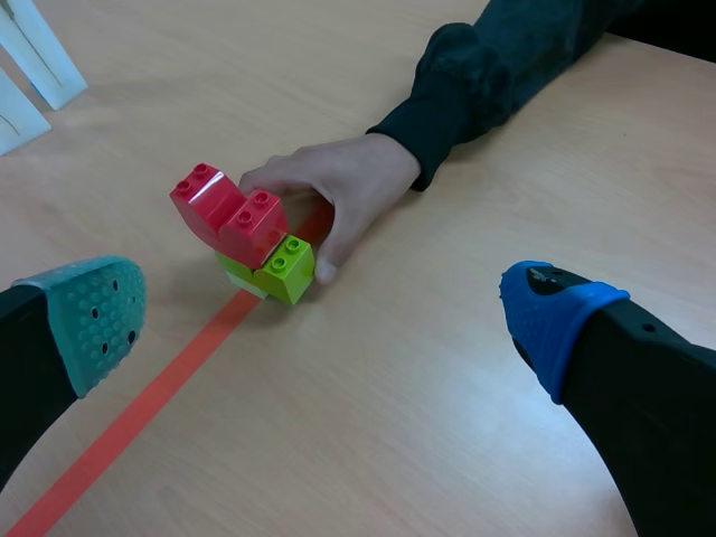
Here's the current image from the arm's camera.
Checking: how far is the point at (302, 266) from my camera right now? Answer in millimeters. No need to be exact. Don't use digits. three hundred three millimetres
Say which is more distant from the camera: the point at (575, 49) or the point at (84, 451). the point at (575, 49)
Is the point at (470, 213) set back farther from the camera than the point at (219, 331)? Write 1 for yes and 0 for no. 1
